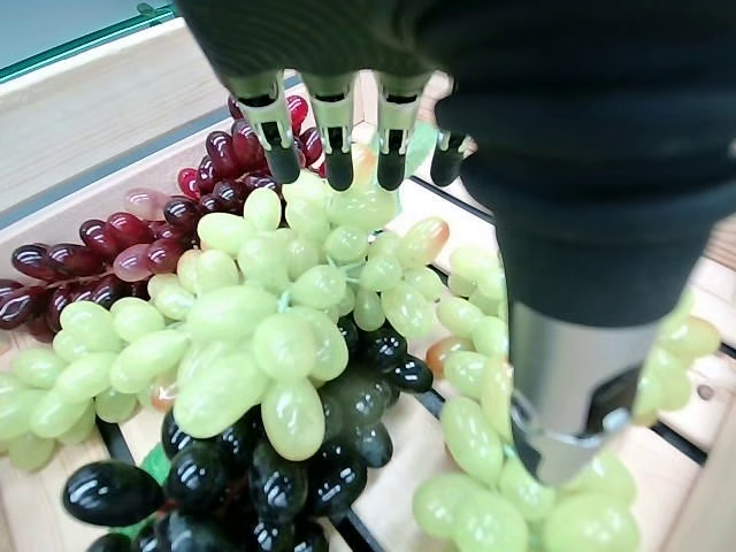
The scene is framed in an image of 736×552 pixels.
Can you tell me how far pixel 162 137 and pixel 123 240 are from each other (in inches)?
3.60

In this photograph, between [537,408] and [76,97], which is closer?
[537,408]

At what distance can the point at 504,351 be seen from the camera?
0.17 m

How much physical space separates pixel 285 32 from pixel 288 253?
0.359 ft

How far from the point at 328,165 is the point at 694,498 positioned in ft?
0.72

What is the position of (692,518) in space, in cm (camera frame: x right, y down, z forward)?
(13.3, 9.3, 15.0)

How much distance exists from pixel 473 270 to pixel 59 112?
0.908 feet

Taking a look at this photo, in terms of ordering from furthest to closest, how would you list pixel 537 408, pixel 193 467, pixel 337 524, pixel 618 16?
pixel 337 524 > pixel 193 467 > pixel 537 408 > pixel 618 16

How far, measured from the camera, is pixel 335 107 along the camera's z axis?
12.8 centimetres

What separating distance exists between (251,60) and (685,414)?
23.7 cm

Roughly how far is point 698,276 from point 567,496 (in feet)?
0.66

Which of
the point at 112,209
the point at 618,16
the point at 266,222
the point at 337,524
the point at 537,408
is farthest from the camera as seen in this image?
the point at 112,209

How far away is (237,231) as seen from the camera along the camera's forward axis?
0.631 feet

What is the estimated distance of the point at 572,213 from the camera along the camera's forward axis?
50 mm

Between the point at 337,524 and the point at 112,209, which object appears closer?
the point at 337,524

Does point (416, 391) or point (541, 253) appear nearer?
point (541, 253)

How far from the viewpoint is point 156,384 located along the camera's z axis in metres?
0.18

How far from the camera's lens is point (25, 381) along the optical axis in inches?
7.33

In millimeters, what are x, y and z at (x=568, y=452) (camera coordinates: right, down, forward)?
(41, 33, 77)

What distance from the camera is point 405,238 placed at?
0.660 feet

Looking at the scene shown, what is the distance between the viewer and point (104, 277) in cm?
22.5

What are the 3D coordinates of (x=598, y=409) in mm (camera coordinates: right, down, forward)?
(42, 22, 69)

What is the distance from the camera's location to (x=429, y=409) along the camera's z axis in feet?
0.63
